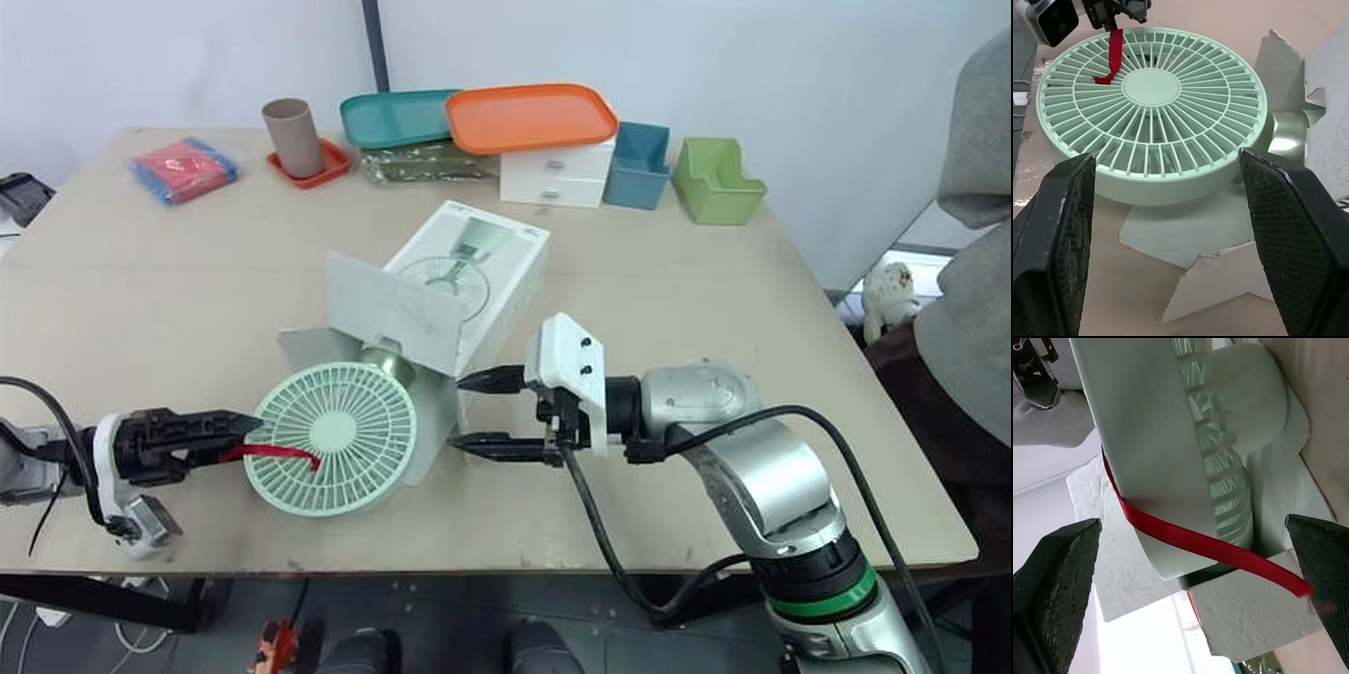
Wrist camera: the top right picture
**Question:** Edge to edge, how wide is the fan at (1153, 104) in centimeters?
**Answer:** 13 cm.

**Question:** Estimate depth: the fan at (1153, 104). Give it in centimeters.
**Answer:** 21 cm.

